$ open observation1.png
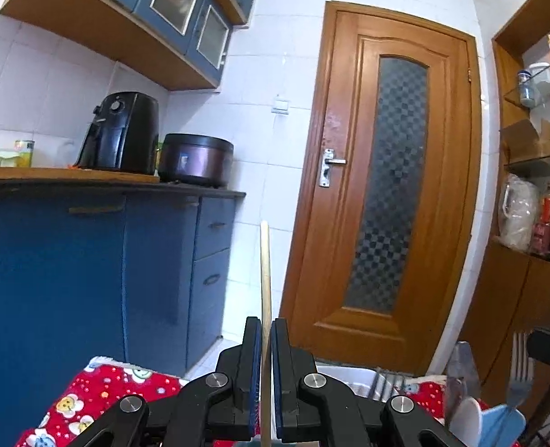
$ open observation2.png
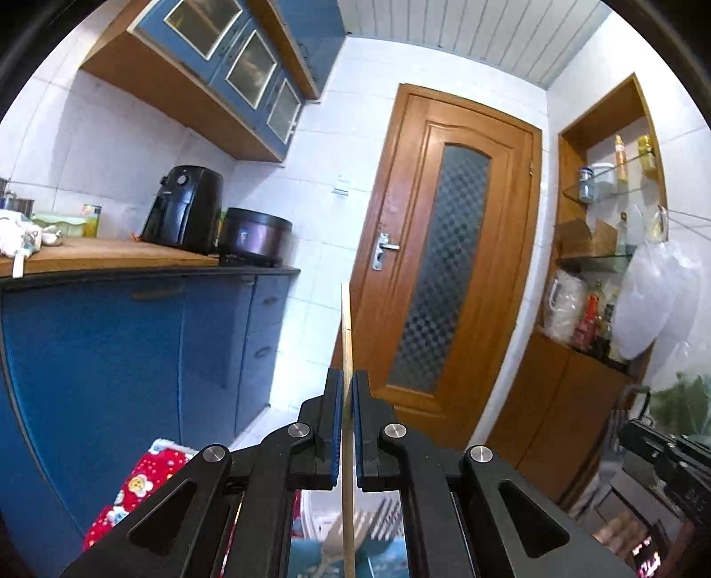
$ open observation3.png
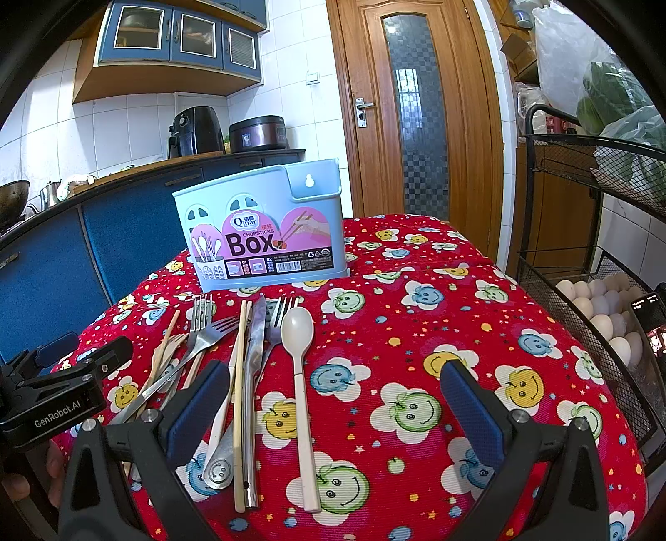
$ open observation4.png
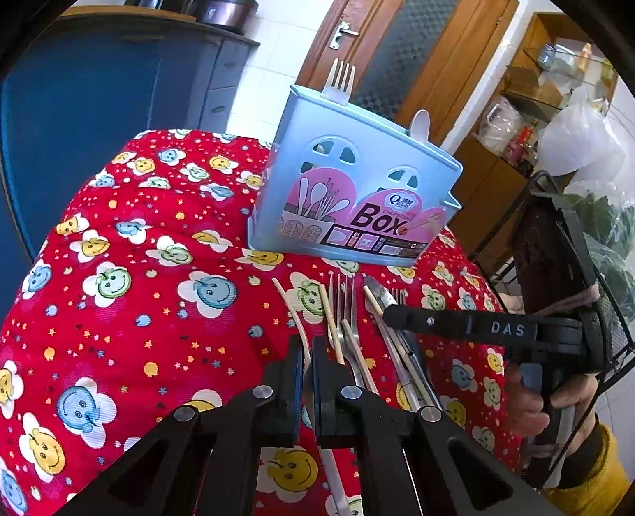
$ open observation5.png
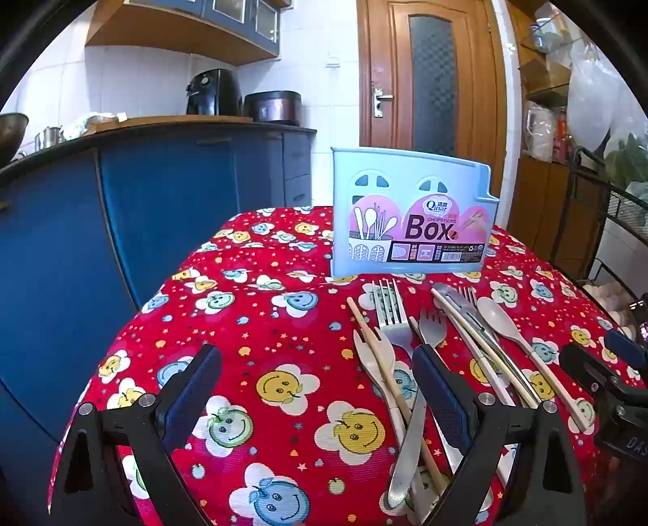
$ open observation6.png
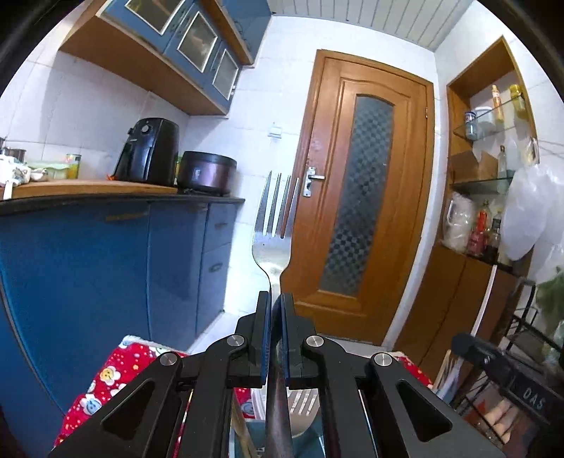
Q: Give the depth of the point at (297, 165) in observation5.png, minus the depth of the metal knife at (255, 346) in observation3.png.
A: 102.1 cm
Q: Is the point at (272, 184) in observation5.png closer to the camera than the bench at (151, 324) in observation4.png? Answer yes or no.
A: No
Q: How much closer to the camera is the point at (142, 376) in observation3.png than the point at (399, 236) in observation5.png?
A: 6.7 cm
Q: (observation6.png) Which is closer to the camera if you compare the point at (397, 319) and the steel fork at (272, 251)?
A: The steel fork at (272, 251)
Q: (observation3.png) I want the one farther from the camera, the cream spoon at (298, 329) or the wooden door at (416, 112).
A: The wooden door
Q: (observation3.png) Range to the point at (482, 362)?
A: Approximately 14.4 cm
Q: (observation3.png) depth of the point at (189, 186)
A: Approximately 69.8 cm
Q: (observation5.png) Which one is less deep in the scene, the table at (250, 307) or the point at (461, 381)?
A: The point at (461, 381)
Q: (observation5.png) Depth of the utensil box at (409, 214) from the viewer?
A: Approximately 22.4 cm
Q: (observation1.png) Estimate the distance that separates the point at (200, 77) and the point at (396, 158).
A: Approximately 99.1 cm
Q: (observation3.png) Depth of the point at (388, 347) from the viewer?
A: Approximately 17.8 cm
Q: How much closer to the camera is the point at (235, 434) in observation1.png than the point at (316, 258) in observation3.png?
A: 20.7 cm
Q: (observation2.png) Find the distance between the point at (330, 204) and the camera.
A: Approximately 128.7 cm
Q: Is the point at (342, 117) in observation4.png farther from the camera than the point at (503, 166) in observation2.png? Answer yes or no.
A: No
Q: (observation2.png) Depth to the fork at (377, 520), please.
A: Approximately 14.5 cm
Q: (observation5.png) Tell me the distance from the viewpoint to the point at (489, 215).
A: Approximately 22.6 cm
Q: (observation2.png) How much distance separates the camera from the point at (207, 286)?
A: Approximately 66.1 cm
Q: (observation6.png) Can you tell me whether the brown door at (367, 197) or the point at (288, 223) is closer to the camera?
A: The point at (288, 223)
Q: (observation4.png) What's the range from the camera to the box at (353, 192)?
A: Approximately 18.6 cm
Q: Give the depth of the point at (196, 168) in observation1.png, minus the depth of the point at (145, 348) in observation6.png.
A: 77.3 cm
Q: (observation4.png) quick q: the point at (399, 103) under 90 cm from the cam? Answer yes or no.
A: No
